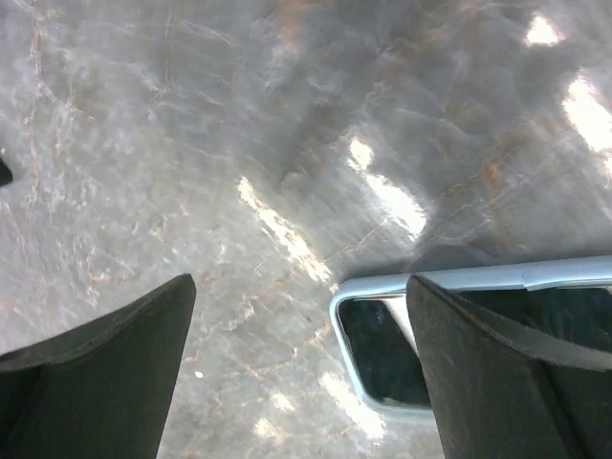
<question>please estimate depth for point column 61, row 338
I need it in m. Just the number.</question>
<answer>0.086</answer>
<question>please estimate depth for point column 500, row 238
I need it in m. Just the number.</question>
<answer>0.139</answer>
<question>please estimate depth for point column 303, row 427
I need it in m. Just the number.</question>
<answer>0.270</answer>
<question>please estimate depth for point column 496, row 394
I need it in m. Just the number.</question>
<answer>0.081</answer>
